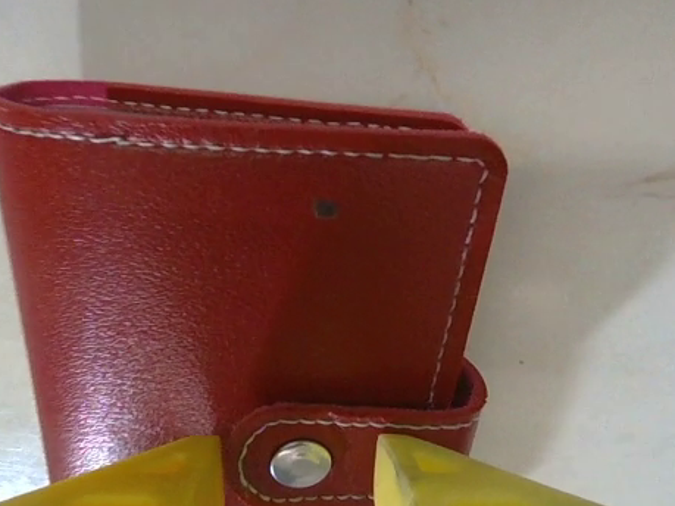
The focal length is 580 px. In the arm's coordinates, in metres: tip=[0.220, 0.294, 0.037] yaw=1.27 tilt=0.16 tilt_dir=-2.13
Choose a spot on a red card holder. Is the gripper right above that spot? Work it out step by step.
Red card holder: at (247, 269)
Where the gripper would land: (301, 465)
Error right in the picture ≈ -0.008 m
Error up in the picture ≈ 0.034 m
Picture right, in the arm's axes = (cos(yaw), sin(yaw)) = (cos(1.27), sin(1.27)) = (0.296, 0.955)
Picture up, in the arm's axes = (-sin(yaw), cos(yaw)) = (-0.955, 0.296)
Move = error right · picture right + error up · picture up = -0.008 · (0.296, 0.955) + 0.034 · (-0.955, 0.296) = (-0.035, 0.002) m
New position = tip + move = (0.220, 0.294) + (-0.035, 0.002) = (0.185, 0.296) m
Length of the move = √((-0.035)² + 0.002²) = 0.035 m
Lined up (within 0.02 m)? 0.035 ≥ 0.02, so no
